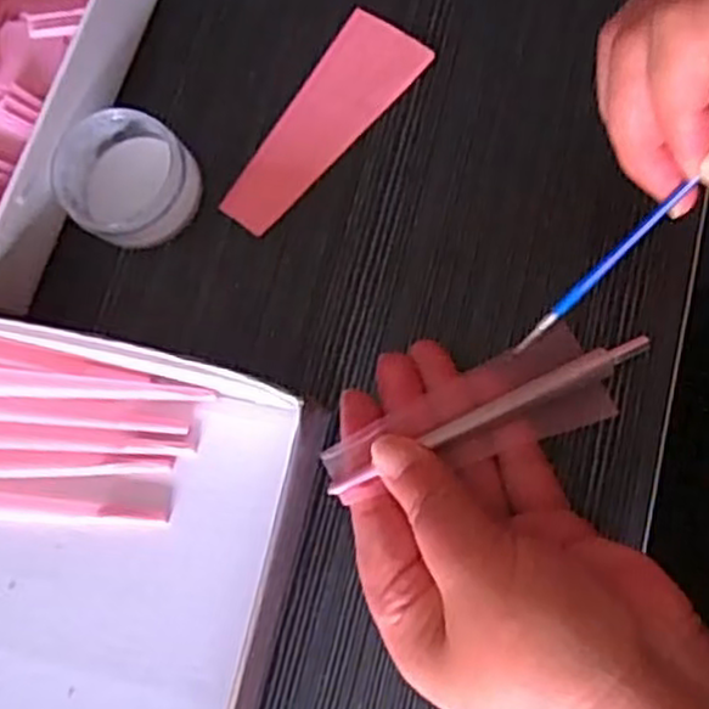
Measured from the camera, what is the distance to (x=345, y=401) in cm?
31.8

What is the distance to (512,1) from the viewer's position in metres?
0.363

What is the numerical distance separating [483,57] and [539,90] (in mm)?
29

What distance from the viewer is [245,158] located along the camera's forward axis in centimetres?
37.1

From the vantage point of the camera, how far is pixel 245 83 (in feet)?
1.239

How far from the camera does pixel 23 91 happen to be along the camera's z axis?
35.8 centimetres

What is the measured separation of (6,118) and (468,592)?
262 mm

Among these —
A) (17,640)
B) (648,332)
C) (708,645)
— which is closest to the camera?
(708,645)

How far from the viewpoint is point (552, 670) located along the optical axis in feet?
0.759

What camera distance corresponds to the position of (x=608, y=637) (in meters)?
0.236

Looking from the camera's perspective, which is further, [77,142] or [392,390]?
[77,142]

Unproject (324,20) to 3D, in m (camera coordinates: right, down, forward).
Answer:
(-0.013, -0.152, 0.381)

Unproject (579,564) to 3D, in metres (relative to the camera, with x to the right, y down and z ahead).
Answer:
(0.069, 0.063, 0.257)

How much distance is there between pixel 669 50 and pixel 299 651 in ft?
0.797

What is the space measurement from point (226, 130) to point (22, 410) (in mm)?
139

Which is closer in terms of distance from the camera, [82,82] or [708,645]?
[708,645]

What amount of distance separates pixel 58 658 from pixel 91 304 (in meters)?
0.133

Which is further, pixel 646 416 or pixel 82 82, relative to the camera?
pixel 82 82

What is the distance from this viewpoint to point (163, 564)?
0.340 metres

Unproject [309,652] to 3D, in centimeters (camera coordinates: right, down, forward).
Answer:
(-1.4, 10.8, 32.6)

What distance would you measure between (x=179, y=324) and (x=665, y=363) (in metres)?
0.194

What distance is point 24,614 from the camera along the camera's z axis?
0.348 m

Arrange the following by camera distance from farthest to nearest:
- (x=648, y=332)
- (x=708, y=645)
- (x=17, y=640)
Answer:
(x=17, y=640) → (x=648, y=332) → (x=708, y=645)
